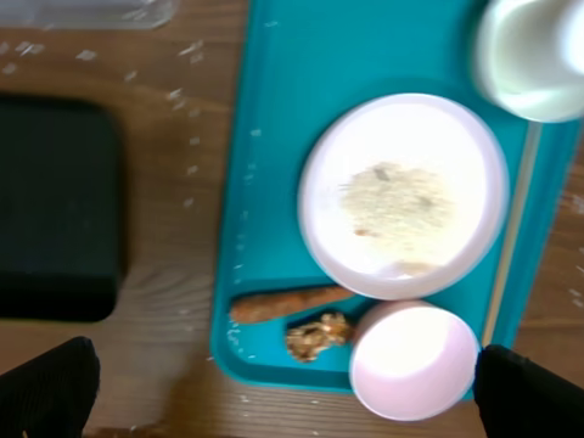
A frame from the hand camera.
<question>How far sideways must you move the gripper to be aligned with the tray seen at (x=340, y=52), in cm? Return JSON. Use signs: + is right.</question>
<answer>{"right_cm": 4.4}</answer>
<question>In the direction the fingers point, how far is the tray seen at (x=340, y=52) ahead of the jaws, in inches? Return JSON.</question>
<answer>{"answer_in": 11.5}</answer>
